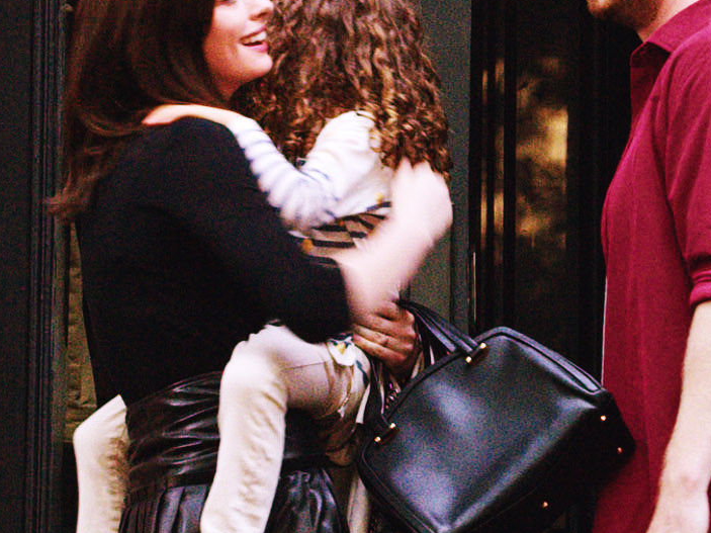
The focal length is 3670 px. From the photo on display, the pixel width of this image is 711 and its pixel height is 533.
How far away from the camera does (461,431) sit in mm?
6204

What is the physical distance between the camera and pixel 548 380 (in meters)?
6.16

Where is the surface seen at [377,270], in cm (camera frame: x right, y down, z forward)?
(4, 1, 600)

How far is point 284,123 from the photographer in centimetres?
703

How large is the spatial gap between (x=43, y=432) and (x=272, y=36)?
215cm

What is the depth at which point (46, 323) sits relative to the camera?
8.74 metres

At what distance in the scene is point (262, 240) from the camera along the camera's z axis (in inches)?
225

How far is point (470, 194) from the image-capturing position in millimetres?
8670

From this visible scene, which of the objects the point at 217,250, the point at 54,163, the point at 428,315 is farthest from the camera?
the point at 54,163

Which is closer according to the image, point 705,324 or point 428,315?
point 705,324

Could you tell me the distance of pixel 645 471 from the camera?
6137 mm

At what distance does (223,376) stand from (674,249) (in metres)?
0.79

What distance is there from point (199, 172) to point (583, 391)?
78cm

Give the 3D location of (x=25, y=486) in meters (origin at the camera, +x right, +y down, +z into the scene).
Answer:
(-0.78, 0.52, 8.69)

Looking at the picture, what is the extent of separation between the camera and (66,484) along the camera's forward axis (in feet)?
28.6

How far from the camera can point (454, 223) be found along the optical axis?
28.1ft

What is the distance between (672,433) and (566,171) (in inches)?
132

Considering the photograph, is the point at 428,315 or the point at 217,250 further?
the point at 428,315

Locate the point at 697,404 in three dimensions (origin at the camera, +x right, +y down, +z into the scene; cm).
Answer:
(53, 21, 573)

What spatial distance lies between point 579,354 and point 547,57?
2.48 feet

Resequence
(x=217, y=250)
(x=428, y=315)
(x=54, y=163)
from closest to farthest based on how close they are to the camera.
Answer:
(x=217, y=250) < (x=428, y=315) < (x=54, y=163)

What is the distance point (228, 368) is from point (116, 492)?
705mm

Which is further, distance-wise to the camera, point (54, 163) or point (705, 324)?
point (54, 163)
